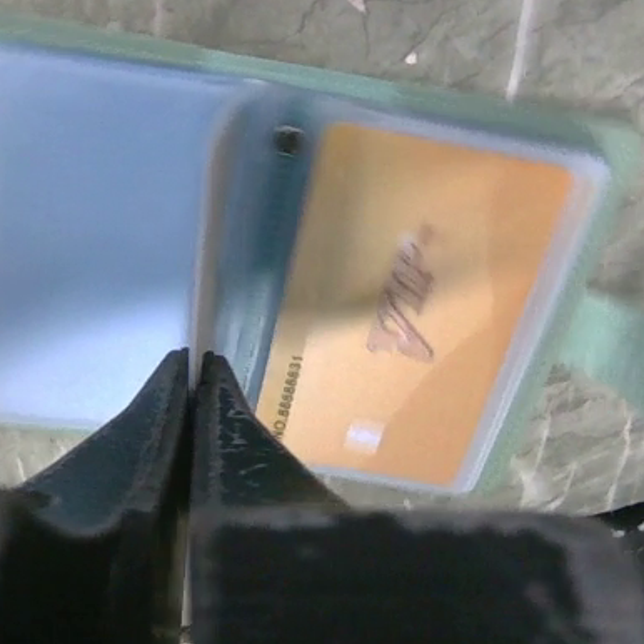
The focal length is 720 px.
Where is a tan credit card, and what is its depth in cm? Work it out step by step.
Location: (434, 214)
Edge pixels: (289, 279), (513, 334)
Size in the image = sqrt((513 - 289)^2 + (334 - 279)^2) = 231 px
Actual size ≈ 5.5 cm
Depth = focal length * actual size / size in the image = 720 * 5.5 / 231 = 17.1 cm
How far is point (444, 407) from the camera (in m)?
0.177
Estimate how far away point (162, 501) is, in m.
0.078
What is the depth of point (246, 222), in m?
0.164
